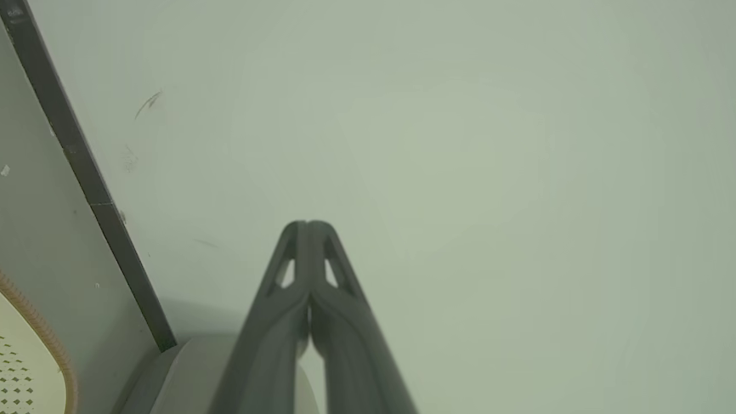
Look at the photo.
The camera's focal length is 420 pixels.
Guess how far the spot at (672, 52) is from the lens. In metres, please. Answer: 0.490 m
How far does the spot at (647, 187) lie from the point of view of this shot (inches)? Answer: 23.2 in
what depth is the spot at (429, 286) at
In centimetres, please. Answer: 71.0 cm
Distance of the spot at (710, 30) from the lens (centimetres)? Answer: 47.4 cm
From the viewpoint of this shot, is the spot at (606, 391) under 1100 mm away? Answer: yes
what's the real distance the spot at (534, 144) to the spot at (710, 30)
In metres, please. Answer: 0.222 m
